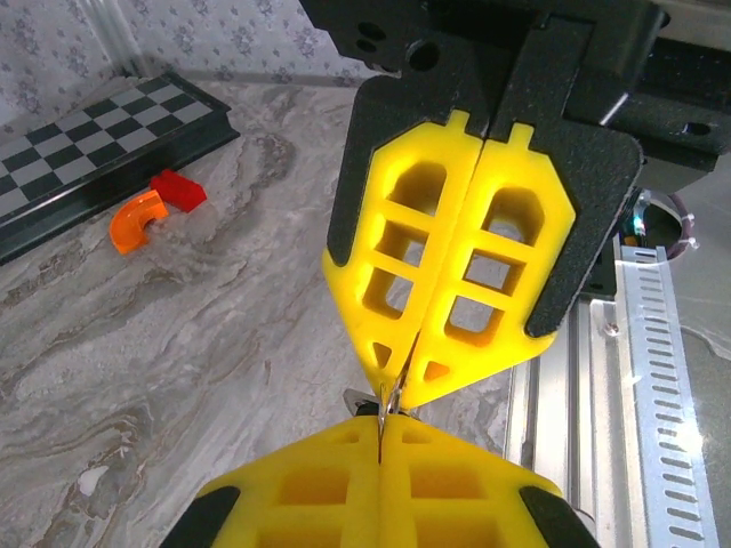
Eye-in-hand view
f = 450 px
Prompt: which is deeper the surface at <224, 283> or the surface at <66, 506>
Response: The surface at <224, 283>.

Prompt: What depth would a depth sensor at the camera report for the surface at <207, 156>?
Response: About 0.589 meters.

Prompt: How far off is the surface at <252, 395> from the surface at <207, 156>?
Response: About 0.360 meters.

